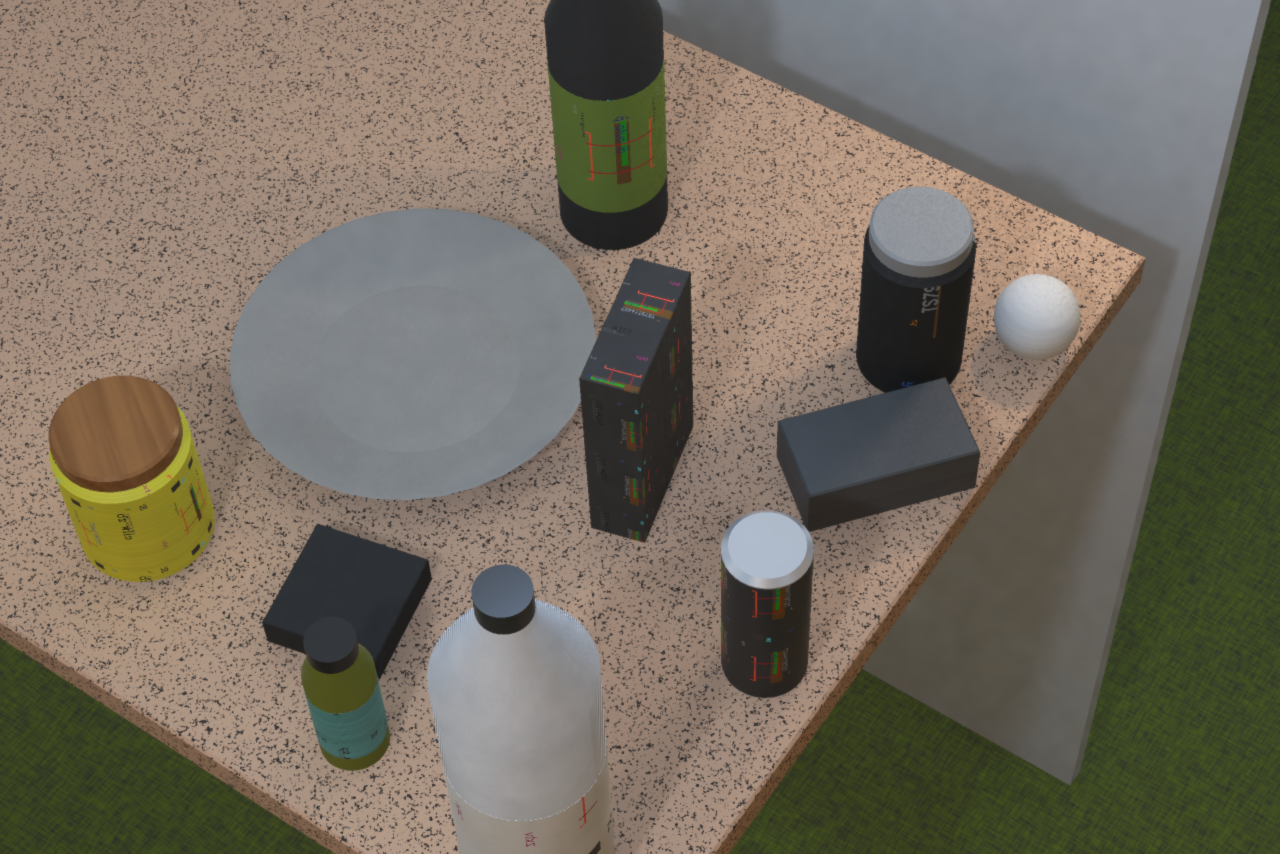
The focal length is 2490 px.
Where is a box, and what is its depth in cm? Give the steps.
Location: (349, 592)
Edges: (286, 580), (409, 621)
Size in the image = sqrt((409 - 286)**2 + (621 - 580)**2) = 130 px
Real size ~ 8.1 cm
Distance = focal length * real size / size in the image = 2490 * 8.1 / 130 = 155.1 cm
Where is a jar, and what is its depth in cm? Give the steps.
Location: (131, 478)
Edges: (98, 380), (163, 577)
Size in the image = sqrt((163 - 98)**2 + (577 - 380)**2) = 207 px
Real size ~ 13.3 cm
Distance = focal length * real size / size in the image = 2490 * 13.3 / 207 = 160.0 cm
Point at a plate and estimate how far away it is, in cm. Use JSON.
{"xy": [411, 354], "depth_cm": 166.5}
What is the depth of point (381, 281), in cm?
169.9
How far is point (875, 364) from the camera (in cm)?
161.7
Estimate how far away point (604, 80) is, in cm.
158.1
